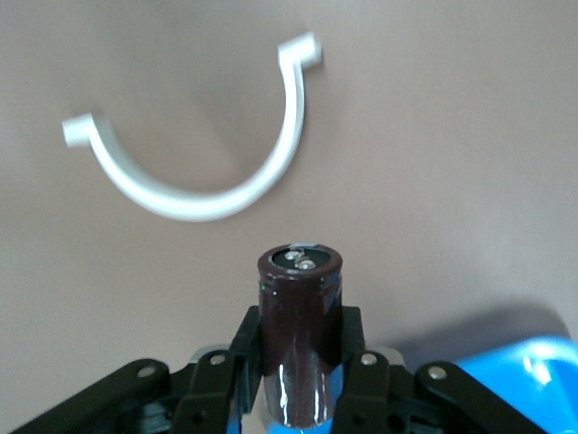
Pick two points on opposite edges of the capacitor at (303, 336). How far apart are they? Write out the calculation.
Physical size ≈ 2.7 cm
Edges: (263, 336), (341, 336)
Size in the image = 341 - 263 = 78 px
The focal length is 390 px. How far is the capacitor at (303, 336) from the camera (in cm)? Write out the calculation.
Distance from the camera = focal length · physical size / size in the image = 390 · 2.7 / 78 = 13.5 cm
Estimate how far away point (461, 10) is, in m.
0.260
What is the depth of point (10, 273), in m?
0.348
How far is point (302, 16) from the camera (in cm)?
27.4
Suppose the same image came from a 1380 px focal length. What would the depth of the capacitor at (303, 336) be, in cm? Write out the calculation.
Distance from the camera = focal length · physical size / size in the image = 1380 · 2.7 / 78 = 47.8 cm
